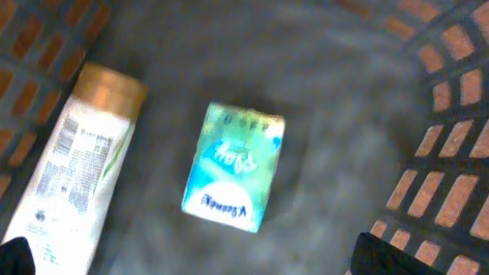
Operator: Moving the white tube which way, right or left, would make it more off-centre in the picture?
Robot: left
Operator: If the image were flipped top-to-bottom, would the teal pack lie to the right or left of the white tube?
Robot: right
